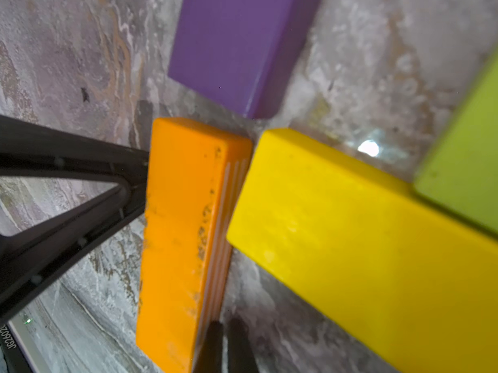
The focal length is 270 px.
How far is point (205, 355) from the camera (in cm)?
7.8
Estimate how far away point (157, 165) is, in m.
0.085
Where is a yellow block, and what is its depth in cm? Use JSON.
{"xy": [477, 320], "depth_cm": 4.6}
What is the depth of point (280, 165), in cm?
6.1
